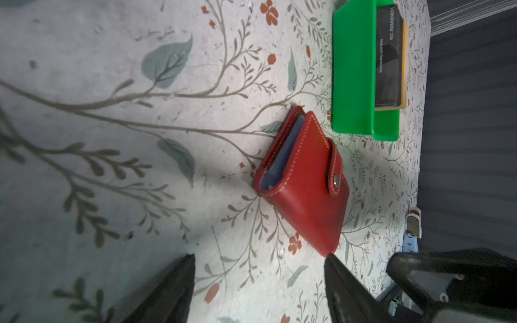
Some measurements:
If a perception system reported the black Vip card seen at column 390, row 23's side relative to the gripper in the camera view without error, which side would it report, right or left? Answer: right
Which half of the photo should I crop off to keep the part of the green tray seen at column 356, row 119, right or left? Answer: left
